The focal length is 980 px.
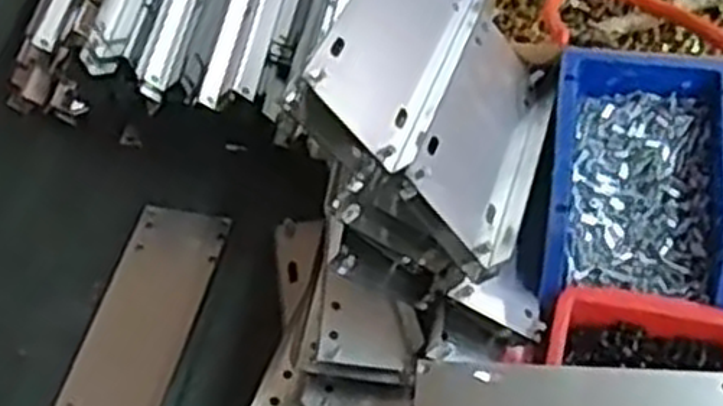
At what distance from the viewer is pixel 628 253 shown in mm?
527

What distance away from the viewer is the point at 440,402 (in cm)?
46.8

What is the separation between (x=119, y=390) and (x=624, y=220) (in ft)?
0.957

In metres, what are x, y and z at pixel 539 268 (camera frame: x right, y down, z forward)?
(0.094, 0.034, 0.515)

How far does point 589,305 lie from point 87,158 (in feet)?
1.100

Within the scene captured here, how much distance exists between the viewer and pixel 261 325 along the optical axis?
0.560 m

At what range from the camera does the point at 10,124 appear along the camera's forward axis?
65.8 cm

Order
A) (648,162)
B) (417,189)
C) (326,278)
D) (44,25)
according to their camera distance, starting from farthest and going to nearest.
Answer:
(44,25) → (648,162) → (326,278) → (417,189)

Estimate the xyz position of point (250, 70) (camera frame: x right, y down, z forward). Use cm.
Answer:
(-6.7, -8.0, 60.5)

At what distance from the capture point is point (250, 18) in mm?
627

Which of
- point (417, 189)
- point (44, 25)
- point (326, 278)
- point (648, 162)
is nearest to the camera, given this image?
point (417, 189)

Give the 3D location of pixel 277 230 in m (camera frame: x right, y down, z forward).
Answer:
(-0.050, 0.016, 0.588)

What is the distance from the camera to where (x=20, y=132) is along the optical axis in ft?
2.152

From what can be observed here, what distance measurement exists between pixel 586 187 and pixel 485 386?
0.462 ft

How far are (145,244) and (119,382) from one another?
97 mm

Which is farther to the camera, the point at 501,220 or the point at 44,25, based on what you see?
the point at 44,25

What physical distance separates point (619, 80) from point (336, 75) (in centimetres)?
21.4

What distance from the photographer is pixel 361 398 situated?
50.8 cm

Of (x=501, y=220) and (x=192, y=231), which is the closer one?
(x=501, y=220)

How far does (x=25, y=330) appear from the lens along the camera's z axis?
0.578 meters

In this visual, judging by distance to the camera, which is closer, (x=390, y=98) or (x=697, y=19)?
(x=390, y=98)

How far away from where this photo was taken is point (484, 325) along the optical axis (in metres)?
0.504

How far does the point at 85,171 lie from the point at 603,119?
32.6 centimetres
